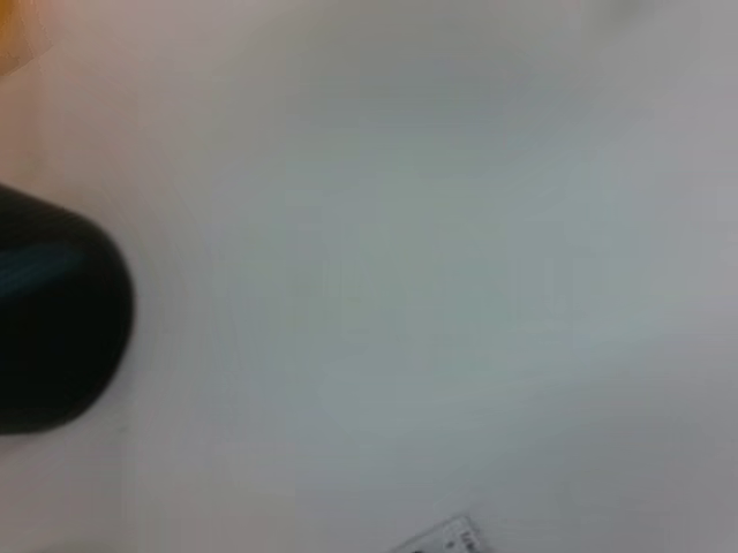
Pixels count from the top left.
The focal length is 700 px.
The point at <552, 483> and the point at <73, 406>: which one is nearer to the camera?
the point at <552, 483>
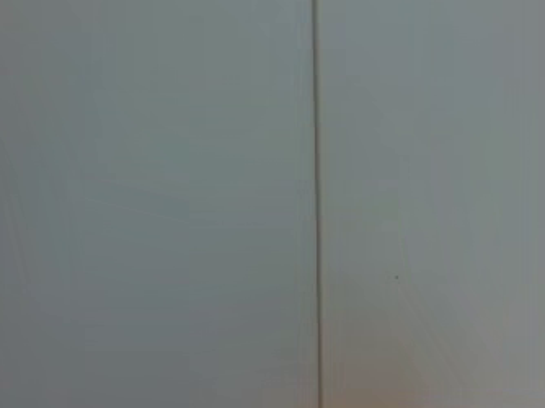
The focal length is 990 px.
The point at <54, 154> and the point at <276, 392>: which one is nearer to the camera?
the point at <54, 154>
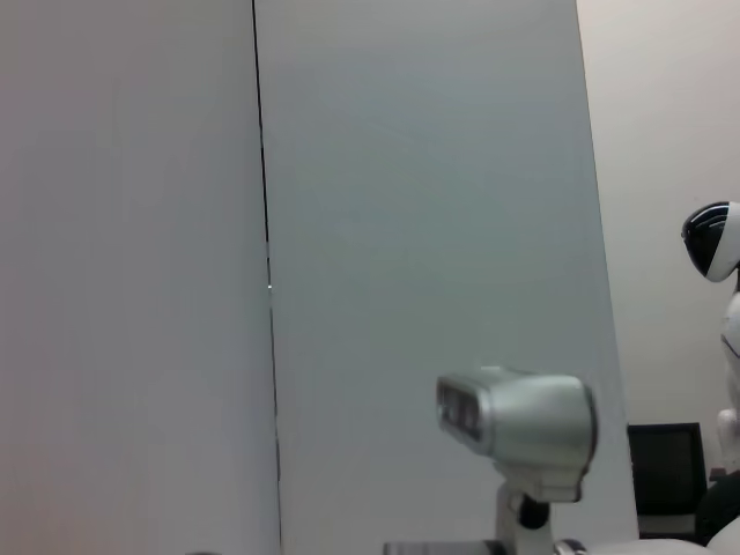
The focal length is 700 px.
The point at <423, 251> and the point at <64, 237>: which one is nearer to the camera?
the point at <64, 237>
